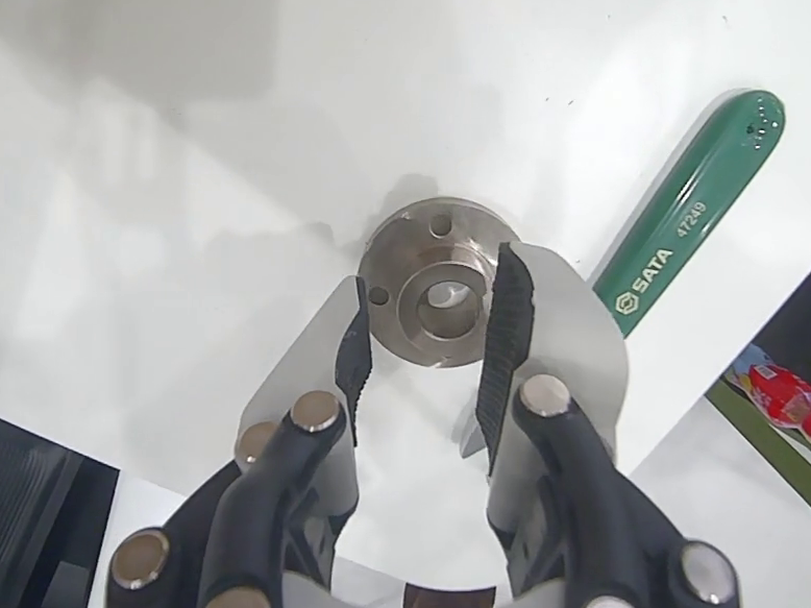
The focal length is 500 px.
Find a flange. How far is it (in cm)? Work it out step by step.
Location: (416, 254)
Edges: (407, 361), (453, 197)
Span in the image = sqrt((453 - 407)**2 + (361 - 197)**2) = 170 px
Real span ~ 5.1 cm
Depth = focal length * real span / span in the image = 500 * 5.1 / 170 = 15.0 cm
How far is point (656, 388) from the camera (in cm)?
18.2
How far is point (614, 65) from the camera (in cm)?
14.1
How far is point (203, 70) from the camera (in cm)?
14.1
